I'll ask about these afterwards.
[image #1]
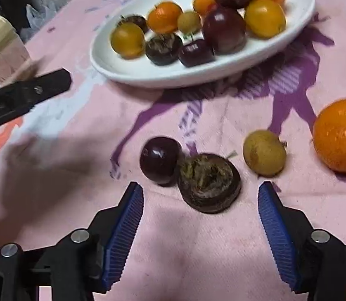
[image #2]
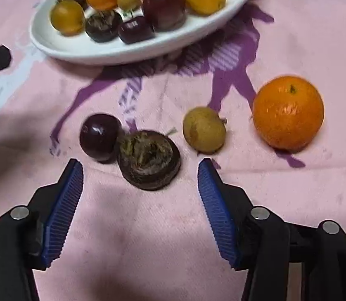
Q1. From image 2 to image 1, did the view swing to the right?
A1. no

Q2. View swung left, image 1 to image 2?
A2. no

